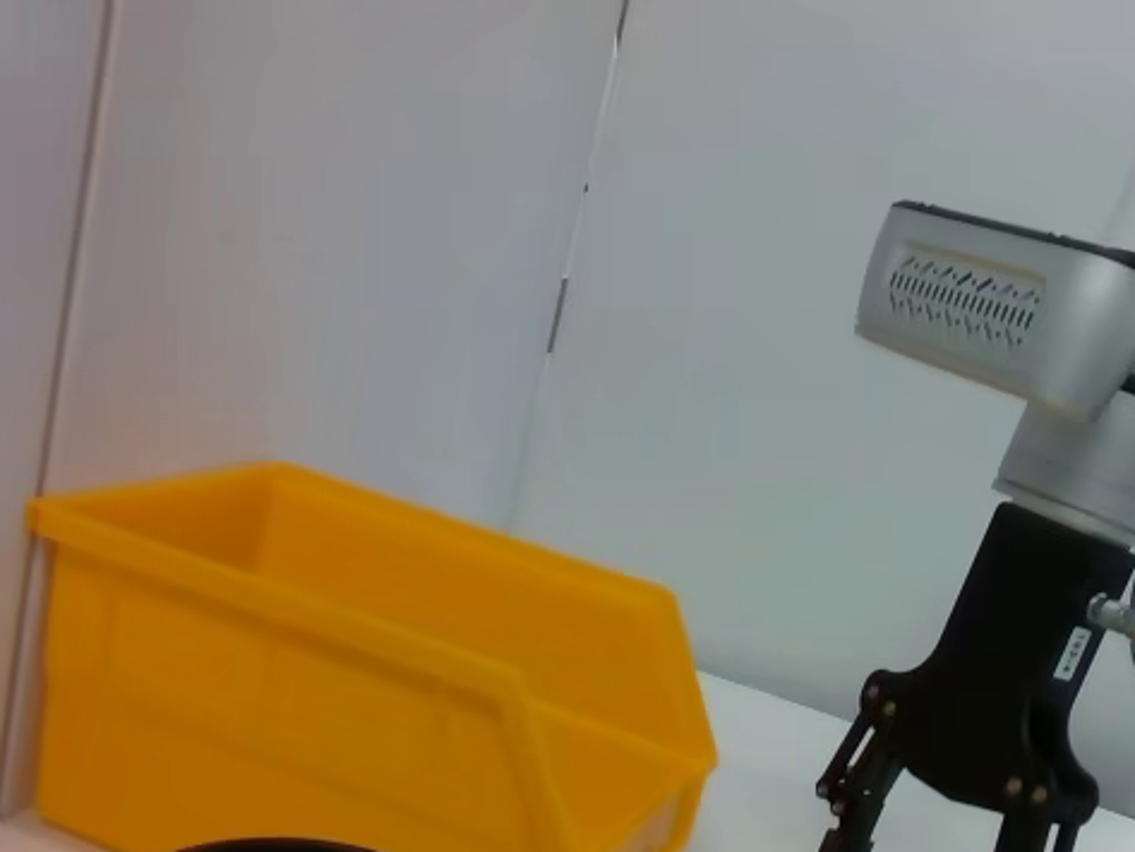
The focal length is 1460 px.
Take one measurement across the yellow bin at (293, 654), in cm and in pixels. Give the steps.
Actual span ≈ 23.6 cm
Opposite edges: (49, 610), (695, 812)
Span in pixels = sqrt((695 - 49)^2 + (812 - 610)^2) = 677 px
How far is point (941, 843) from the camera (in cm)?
69.6
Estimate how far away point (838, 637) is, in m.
0.854
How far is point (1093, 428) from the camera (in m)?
0.450
